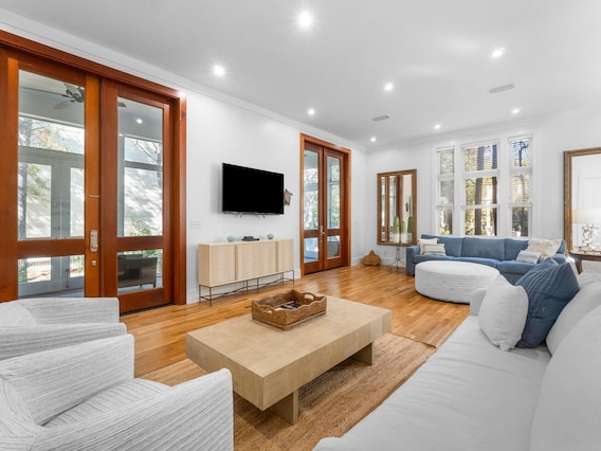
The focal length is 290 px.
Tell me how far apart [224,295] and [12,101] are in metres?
3.06

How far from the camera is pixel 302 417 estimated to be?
1609 millimetres

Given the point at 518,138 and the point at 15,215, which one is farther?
the point at 518,138

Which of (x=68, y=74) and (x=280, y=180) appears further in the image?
(x=280, y=180)

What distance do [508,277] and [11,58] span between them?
6.71 meters

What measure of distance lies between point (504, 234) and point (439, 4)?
4.61m

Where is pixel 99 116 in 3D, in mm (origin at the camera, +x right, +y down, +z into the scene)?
(-2211, -1197, 3193)

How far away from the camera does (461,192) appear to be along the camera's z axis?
6.04m

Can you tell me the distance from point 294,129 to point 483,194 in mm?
4007

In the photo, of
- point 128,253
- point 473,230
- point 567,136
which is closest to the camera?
point 128,253

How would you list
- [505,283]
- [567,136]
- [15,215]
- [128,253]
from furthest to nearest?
[567,136] > [128,253] > [15,215] > [505,283]

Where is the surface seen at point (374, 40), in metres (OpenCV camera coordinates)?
(0.76, -1.92, 2.98)

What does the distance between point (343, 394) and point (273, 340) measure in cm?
58

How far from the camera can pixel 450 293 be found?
382 centimetres

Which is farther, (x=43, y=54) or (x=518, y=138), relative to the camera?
(x=518, y=138)

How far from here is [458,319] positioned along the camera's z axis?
3.18 meters

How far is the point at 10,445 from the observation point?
0.56 meters

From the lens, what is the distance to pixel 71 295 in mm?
3032

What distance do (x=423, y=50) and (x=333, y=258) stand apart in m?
4.31

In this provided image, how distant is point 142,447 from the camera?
28.8 inches

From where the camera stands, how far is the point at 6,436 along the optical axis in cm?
58

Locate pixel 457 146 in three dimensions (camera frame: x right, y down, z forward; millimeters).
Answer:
(3307, -1658, 6029)

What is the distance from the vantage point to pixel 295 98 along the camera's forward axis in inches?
174
